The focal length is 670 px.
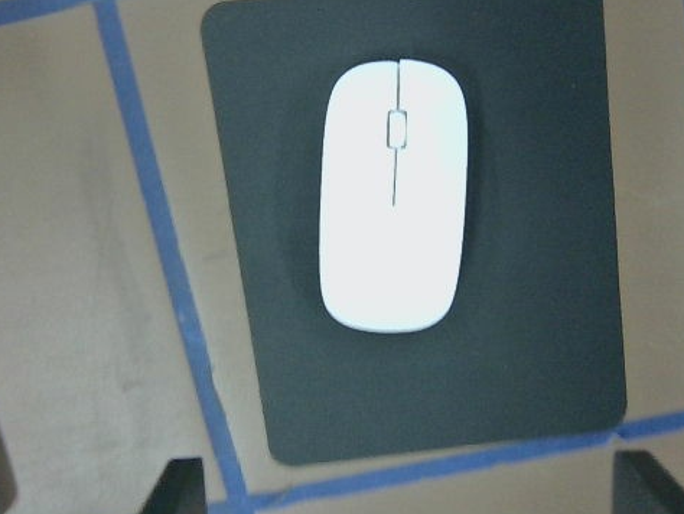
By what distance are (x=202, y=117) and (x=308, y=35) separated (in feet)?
0.183

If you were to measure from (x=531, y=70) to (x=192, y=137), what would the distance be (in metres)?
0.145

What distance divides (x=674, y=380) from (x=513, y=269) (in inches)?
3.60

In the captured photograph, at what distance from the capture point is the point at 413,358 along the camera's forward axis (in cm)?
30.3

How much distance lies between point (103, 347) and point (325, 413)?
0.104 metres

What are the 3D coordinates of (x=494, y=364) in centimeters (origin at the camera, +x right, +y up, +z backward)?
(6.8, -4.8, -30.3)

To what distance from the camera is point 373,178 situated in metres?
0.269

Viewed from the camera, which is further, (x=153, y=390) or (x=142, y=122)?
(x=153, y=390)

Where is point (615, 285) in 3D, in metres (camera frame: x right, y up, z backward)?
(0.120, -0.012, -0.294)

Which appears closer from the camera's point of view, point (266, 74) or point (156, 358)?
point (266, 74)

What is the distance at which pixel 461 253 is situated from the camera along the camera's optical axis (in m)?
0.279

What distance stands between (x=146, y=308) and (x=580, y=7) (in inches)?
8.83

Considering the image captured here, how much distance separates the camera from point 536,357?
302 millimetres

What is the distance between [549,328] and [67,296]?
0.701 feet

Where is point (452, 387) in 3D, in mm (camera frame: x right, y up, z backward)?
(50, -59, -305)

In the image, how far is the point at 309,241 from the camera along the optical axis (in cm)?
29.2

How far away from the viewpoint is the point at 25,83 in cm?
27.9

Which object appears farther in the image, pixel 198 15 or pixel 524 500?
pixel 524 500

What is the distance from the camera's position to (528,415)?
30.8 cm

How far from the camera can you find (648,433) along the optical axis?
1.015 feet

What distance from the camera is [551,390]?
0.305m
